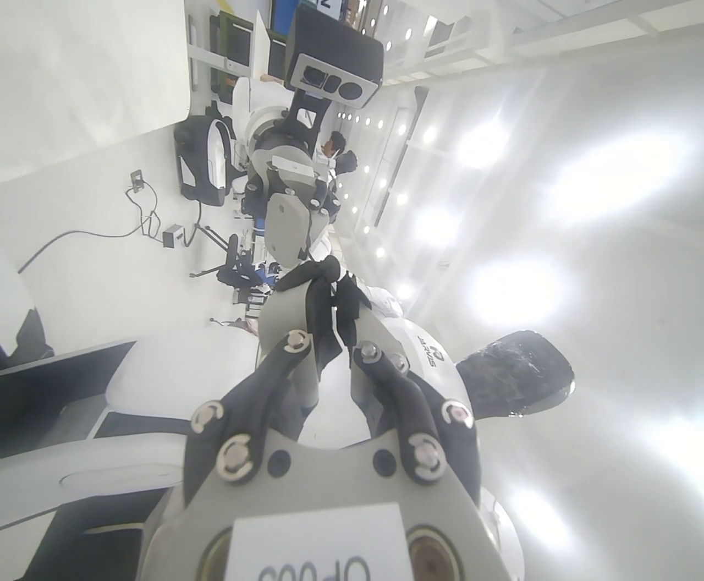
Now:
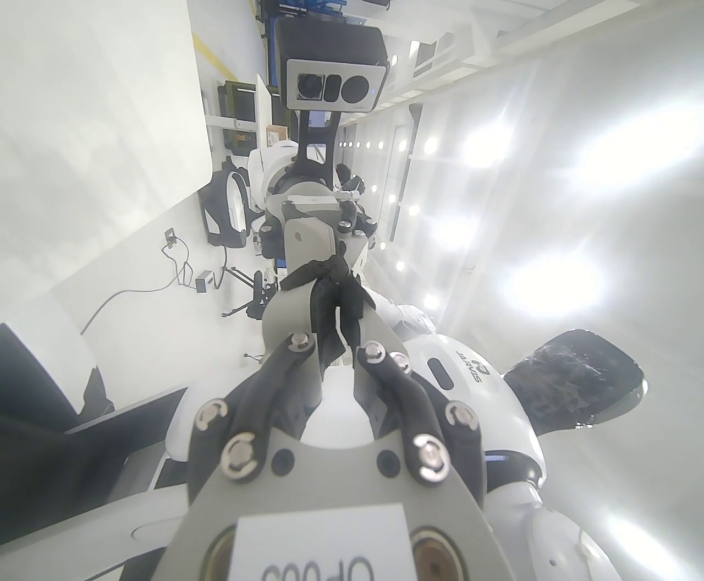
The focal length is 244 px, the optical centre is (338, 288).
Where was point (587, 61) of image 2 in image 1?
[589, 79]
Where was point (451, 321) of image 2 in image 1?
[419, 311]
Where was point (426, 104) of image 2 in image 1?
[432, 89]
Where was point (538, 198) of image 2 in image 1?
[518, 207]
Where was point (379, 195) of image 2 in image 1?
[371, 177]
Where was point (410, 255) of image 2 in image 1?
[391, 243]
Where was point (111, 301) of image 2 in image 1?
[60, 241]
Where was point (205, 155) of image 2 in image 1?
[184, 85]
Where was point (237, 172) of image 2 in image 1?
[222, 121]
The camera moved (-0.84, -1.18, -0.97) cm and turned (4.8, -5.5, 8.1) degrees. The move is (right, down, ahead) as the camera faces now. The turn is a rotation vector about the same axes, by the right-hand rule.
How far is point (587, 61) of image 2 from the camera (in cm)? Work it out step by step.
Same point in image 1: (589, 79)
Lens distortion: small
With the camera's turn undone = (589, 79) rotated by (-4.8, 5.5, -8.1) degrees = (587, 59)
Parallax in y = 59 - 61 = -2 px, too small to triangulate
Depth by eye ≈ 329.1 cm
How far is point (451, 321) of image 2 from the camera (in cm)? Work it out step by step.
Same point in image 1: (419, 311)
Lens distortion: small
With the camera's turn undone = (419, 311) rotated by (-4.8, 5.5, -8.1) degrees = (451, 319)
Parallax in y = 319 - 321 = -2 px, too small to triangulate
Depth by eye ≈ 543.4 cm
